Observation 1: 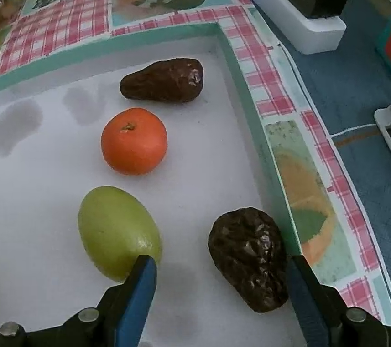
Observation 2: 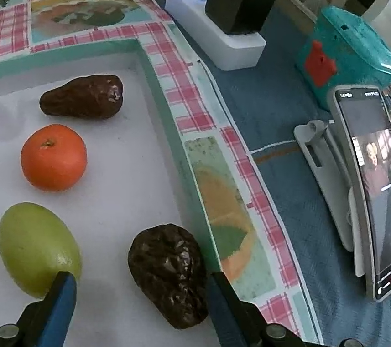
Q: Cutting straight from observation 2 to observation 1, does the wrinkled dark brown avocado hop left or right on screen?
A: right
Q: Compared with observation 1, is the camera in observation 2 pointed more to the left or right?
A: right
